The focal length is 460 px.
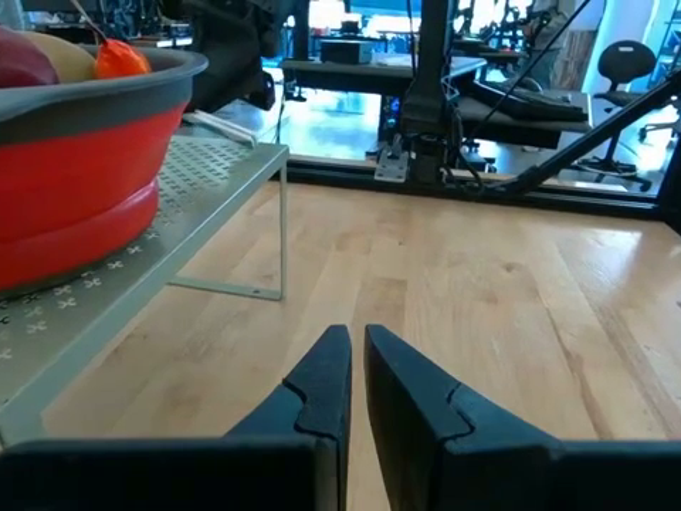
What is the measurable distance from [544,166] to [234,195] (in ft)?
1.984

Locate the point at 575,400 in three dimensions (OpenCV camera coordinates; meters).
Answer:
(0.182, 0.113, 0.365)

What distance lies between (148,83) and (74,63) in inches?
4.33

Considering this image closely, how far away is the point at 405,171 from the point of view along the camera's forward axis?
808 mm

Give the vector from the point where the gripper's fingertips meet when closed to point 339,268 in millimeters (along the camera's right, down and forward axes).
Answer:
(-5, -5, 420)

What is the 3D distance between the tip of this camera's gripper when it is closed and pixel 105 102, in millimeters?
108

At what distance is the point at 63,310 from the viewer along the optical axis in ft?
0.543

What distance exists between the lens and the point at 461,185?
769mm

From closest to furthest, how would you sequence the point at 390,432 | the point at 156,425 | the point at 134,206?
the point at 390,432 → the point at 134,206 → the point at 156,425

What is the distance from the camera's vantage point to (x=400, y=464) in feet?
0.251

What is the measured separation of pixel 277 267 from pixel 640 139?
3.789 meters

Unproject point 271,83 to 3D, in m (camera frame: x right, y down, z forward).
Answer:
(-0.062, -0.154, 0.409)

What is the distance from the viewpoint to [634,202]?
2.467ft

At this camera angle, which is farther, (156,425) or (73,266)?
(156,425)

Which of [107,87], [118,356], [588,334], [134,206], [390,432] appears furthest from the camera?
[588,334]

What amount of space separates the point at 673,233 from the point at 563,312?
34.3cm

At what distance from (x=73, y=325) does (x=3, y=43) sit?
10.5cm

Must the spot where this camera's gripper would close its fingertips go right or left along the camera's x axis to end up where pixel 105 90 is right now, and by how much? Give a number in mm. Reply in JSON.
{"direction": "left", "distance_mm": 74}

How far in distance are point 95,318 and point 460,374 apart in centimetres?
30.0

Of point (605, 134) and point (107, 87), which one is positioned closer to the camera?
point (107, 87)

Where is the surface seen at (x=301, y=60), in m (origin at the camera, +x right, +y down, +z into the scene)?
(-0.112, -0.549, 1.291)

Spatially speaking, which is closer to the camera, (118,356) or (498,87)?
(118,356)

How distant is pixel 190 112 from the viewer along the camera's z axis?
0.343 m

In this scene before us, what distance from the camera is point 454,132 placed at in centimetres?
73.7

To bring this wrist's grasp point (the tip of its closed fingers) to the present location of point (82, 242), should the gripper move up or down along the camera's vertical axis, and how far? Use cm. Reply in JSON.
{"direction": "up", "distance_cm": 2.5}

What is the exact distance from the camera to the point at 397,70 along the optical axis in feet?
3.853

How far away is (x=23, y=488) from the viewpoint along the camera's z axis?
3.4 centimetres
